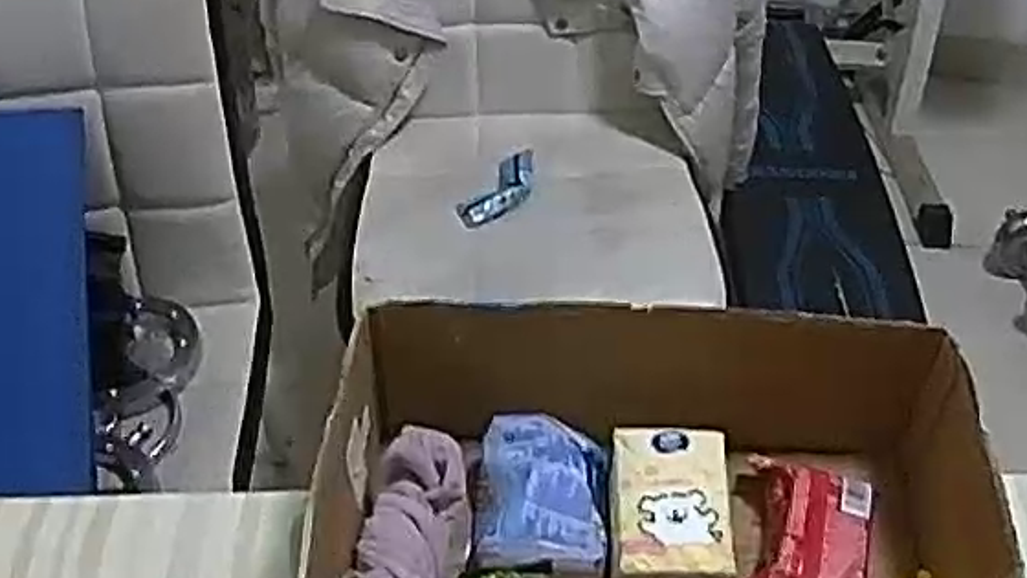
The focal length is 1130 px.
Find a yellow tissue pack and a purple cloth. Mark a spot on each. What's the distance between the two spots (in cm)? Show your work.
Yellow tissue pack: at (673, 512), depth ≈ 57.4 cm
Purple cloth: at (408, 518), depth ≈ 56.4 cm
Gap across the image ≈ 13.5 cm
Depth gap = 57.4 - 56.4 = 1.0 cm
Straight-line distance = √(gap across the image² + depth gap²) = √(13.5² + 1.0²) = 13.5 cm
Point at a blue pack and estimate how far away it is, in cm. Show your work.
Location: (541, 490)
Edges: (480, 494), (606, 506)
Size in pixels = √((606 - 480)² + (506 - 494)²) = 127 px
Actual size ≈ 6.6 cm
Depth = focal length × actual size / size in pixels = 1130 × 6.6 / 127 = 58.7 cm
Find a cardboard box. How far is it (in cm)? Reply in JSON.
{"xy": [972, 485], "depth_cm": 53.4}
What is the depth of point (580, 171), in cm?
128.6
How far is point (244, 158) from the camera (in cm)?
108.0
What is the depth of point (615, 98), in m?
1.320
